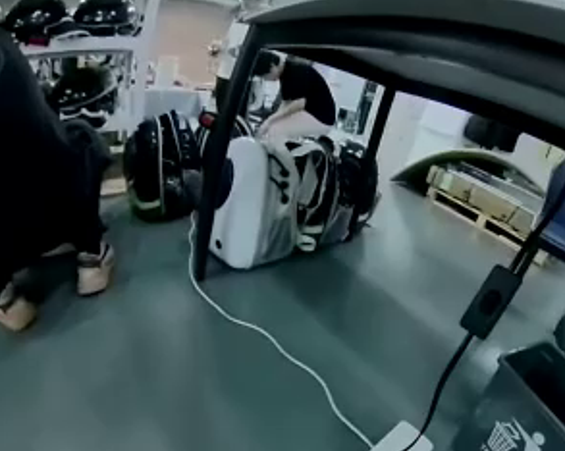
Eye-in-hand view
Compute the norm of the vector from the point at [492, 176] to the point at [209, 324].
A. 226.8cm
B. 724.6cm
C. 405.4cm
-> A
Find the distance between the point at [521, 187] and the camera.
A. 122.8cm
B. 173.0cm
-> B
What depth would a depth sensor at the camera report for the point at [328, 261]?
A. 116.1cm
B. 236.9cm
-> A
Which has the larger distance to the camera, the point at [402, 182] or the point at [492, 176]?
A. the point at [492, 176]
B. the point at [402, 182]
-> B
